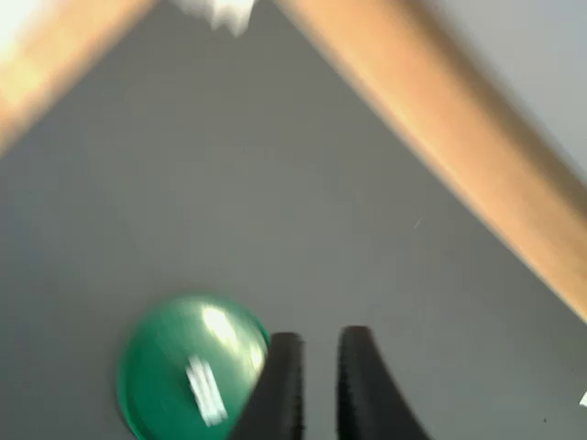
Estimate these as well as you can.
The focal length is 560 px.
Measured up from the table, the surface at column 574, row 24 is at 8.5 cm.
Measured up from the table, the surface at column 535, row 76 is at 3.4 cm.
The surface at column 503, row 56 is 2.5 cm above the table.
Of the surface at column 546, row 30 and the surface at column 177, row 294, the surface at column 177, row 294 is lower.
